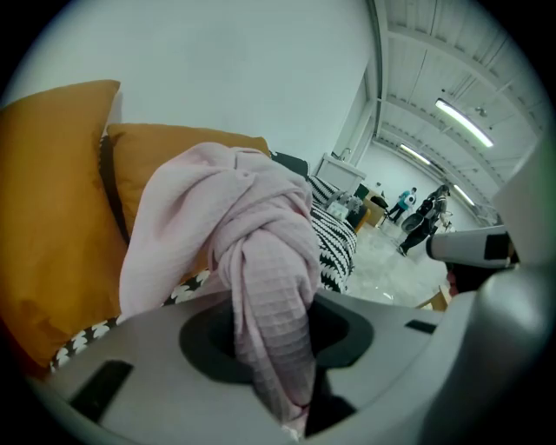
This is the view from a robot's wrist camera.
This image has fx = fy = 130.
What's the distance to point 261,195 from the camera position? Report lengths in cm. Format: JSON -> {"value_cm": 10.0}
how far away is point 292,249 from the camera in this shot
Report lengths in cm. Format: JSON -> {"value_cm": 8.5}
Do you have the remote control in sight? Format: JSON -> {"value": false}
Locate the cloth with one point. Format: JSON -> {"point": [253, 235]}
